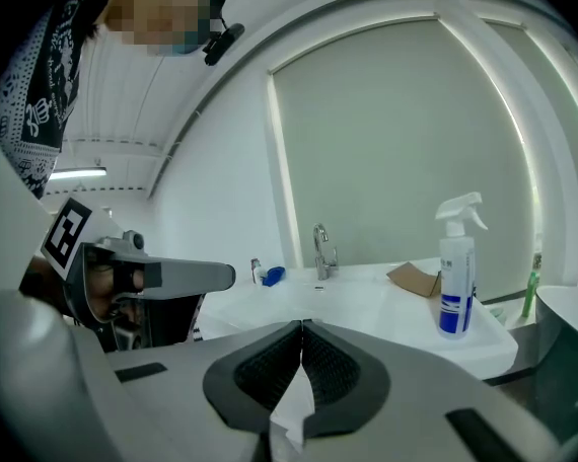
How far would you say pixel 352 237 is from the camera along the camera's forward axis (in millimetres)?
821

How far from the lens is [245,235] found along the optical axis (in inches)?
41.95

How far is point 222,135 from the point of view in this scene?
1225 millimetres

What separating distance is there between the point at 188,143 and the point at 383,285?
2494mm

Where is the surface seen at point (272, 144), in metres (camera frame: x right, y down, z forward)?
(-0.122, -0.599, 0.985)

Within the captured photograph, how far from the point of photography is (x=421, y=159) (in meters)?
0.587

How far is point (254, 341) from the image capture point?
0.070 m

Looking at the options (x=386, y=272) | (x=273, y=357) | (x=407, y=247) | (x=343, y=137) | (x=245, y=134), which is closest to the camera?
(x=273, y=357)

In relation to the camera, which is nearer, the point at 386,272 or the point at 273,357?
the point at 273,357

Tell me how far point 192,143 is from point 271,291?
200.9 centimetres

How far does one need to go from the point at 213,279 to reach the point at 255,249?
2.994 ft

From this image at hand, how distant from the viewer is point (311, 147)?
0.935 metres

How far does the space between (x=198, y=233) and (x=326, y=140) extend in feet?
4.894

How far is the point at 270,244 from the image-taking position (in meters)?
0.936

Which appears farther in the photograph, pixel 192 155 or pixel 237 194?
pixel 192 155

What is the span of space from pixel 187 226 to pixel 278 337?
6.774 ft

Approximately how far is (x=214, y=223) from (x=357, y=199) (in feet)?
3.866

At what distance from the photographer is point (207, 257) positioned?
4.731ft

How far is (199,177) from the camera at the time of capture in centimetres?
147.5

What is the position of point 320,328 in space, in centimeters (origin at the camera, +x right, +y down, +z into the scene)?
(2.0, 6.4, 8.5)

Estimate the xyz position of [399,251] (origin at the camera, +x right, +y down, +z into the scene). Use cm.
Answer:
(58.3, 10.3, 67.9)

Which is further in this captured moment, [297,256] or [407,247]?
[297,256]

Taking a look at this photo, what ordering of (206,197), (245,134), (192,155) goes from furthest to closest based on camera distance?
(192,155), (206,197), (245,134)
